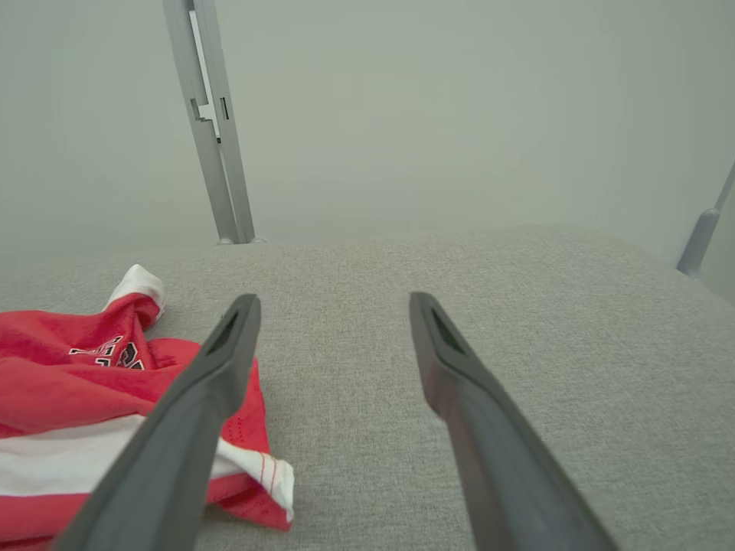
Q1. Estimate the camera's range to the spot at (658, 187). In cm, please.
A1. That's 79.9 cm.

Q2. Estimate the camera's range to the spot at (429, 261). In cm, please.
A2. That's 39.2 cm.

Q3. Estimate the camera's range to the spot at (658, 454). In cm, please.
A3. That's 21.6 cm.

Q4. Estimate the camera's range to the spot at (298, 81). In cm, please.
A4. That's 61.3 cm.

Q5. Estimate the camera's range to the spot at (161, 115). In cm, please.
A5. That's 61.7 cm.

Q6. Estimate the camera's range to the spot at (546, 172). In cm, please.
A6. That's 75.2 cm.

